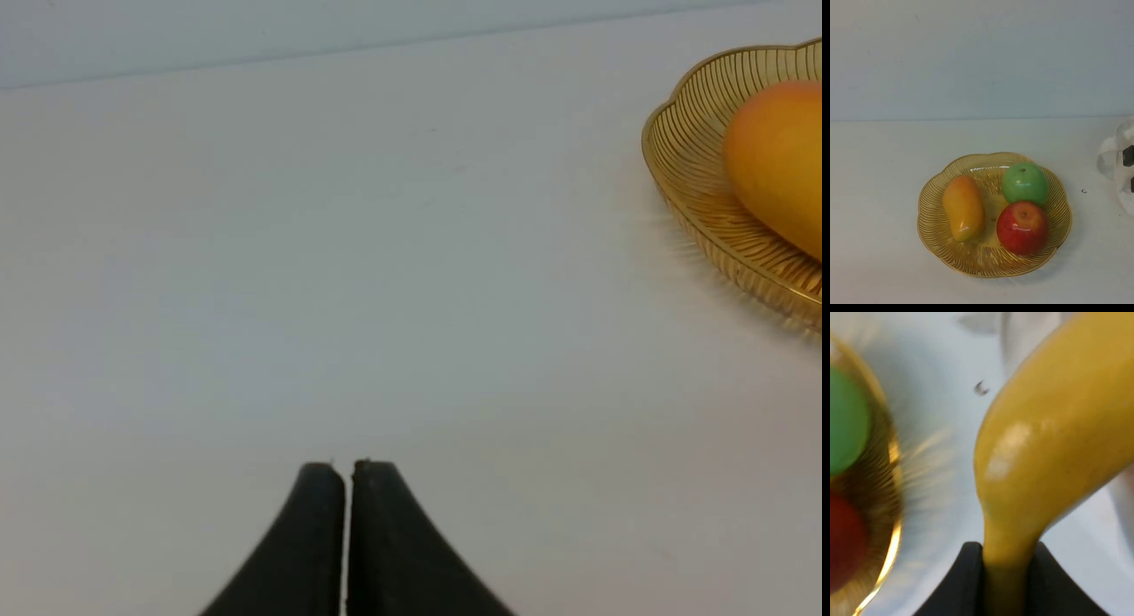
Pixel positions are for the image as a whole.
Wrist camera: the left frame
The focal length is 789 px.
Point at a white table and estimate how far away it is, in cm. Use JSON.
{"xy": [116, 307], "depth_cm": 37.6}
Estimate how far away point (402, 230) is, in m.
0.403
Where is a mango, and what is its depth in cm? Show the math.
Position in the image: (817, 175)
Edges: (804, 81), (804, 252)
Span in the image = 252 - 81 = 171 px
Real span ≈ 7.4 cm
Distance = focal length · real span / span in the image = 789 · 7.4 / 171 = 34.1 cm
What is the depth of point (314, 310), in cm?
36.0
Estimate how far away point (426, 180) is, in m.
0.437
